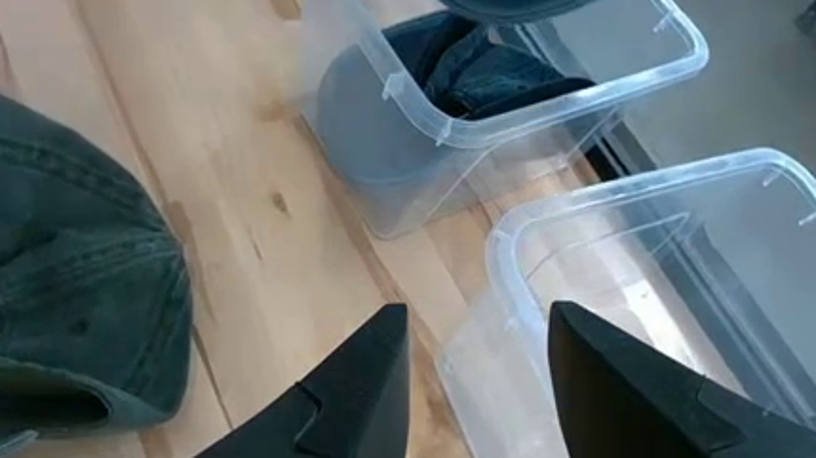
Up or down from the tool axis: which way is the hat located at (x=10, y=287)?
You'd move down.
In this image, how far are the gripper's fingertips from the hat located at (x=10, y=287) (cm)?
Estimated at 32.1 centimeters.
